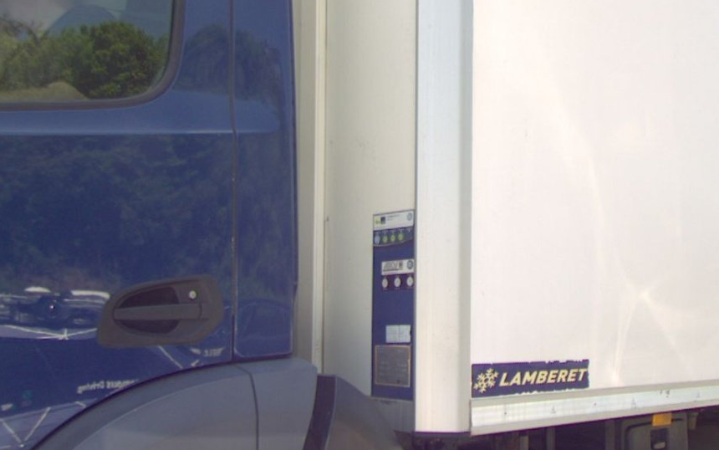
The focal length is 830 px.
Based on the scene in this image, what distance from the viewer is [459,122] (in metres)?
2.47

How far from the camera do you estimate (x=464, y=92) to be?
97.4 inches

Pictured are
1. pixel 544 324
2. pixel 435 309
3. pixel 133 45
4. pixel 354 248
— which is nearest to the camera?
pixel 133 45

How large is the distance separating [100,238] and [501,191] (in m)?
1.24

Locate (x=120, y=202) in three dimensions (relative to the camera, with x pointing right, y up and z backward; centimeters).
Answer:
(-52, 4, -185)

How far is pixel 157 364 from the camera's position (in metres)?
1.84

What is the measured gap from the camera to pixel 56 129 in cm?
180

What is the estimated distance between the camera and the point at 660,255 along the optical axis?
3.06 metres

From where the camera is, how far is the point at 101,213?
181cm

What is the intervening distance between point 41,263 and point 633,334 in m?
2.03

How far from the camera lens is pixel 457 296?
241cm

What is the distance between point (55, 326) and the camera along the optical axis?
1.73m

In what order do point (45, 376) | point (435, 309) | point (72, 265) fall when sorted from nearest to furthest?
point (45, 376) < point (72, 265) < point (435, 309)

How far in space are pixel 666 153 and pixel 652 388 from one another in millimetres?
859

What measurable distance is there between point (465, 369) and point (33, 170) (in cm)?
126

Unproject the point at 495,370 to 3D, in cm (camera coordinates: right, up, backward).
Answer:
(40, -41, -239)

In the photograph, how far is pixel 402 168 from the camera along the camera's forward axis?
2.73 metres

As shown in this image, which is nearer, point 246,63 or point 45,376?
point 45,376

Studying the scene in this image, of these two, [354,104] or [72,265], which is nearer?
[72,265]

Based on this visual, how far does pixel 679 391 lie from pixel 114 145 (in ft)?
7.25

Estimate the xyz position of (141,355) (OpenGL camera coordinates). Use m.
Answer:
(-0.49, -0.28, -1.85)

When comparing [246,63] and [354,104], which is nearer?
[246,63]

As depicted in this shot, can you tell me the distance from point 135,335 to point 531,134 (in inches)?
54.0
